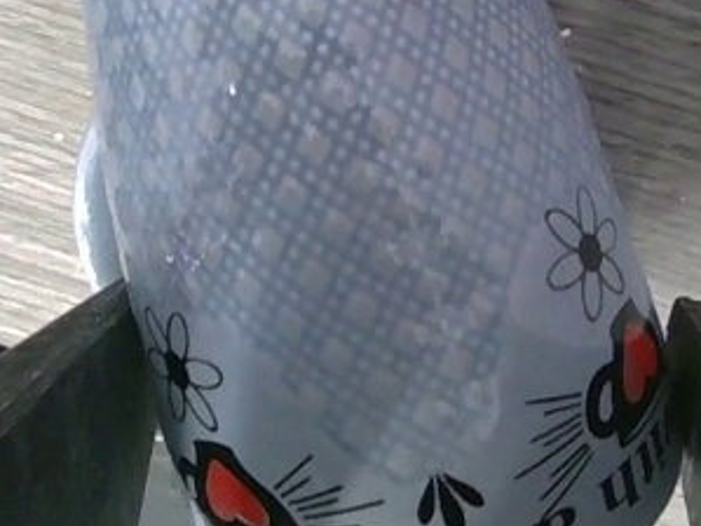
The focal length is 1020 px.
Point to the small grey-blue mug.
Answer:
(352,177)

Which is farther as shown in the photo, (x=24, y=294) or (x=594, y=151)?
(x=24, y=294)

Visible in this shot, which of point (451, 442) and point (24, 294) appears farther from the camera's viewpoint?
point (24, 294)

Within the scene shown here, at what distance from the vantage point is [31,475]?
0.101 meters

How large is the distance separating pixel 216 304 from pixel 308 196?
0.055 feet

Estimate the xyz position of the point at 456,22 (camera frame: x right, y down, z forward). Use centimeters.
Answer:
(1.2, -2.7, 11.2)

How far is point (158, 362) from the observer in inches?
5.00

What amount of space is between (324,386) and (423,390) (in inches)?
0.43

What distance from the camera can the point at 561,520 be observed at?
120 mm

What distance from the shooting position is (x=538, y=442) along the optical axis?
0.117m

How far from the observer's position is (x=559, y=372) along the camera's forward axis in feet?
0.384

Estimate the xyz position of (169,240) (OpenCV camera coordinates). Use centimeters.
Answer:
(-2.0, -0.3, 11.9)

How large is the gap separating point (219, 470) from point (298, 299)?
0.024 m

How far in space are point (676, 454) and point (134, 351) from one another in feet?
0.237

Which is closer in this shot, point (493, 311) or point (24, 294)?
point (493, 311)

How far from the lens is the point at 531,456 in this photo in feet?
0.384

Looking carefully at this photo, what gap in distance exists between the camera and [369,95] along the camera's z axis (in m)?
0.109

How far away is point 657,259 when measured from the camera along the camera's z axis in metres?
0.169
